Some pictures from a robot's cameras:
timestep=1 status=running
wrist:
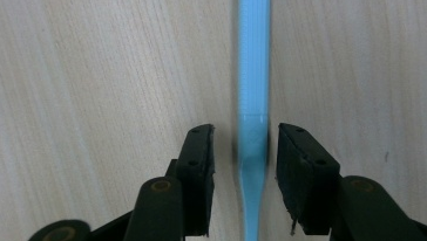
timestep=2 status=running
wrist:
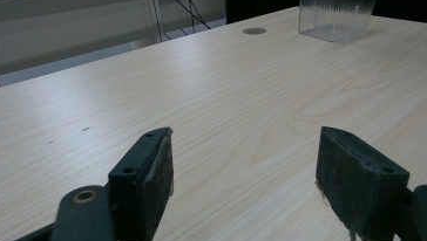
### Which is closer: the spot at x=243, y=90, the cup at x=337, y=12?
The spot at x=243, y=90

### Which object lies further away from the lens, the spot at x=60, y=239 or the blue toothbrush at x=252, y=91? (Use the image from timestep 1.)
The blue toothbrush at x=252, y=91

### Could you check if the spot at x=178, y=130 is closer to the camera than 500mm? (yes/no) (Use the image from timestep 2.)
Yes

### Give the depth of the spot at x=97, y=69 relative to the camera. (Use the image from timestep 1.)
116mm

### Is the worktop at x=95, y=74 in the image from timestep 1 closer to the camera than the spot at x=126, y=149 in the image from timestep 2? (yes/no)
Yes

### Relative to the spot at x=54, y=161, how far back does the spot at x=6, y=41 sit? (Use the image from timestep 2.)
909mm

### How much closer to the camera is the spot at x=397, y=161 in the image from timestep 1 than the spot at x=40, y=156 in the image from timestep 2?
125mm

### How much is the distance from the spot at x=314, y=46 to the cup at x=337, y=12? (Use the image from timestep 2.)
59mm

